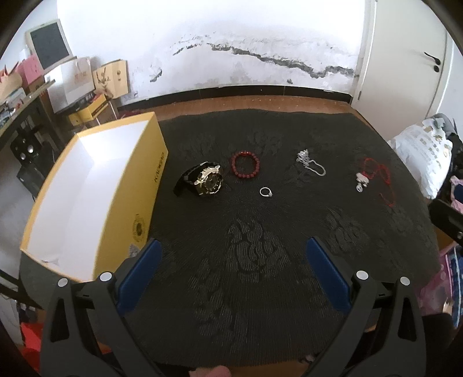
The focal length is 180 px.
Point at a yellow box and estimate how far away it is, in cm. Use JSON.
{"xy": [92, 208], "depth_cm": 29.2}
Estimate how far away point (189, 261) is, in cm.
23.8
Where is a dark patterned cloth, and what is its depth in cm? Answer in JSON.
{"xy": [235, 293], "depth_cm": 20.9}
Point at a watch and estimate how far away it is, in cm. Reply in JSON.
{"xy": [205, 178], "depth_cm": 27.8}
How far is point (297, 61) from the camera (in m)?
1.241
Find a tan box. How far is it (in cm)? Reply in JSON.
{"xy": [110, 79], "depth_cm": 103.1}
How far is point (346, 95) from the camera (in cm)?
145.7
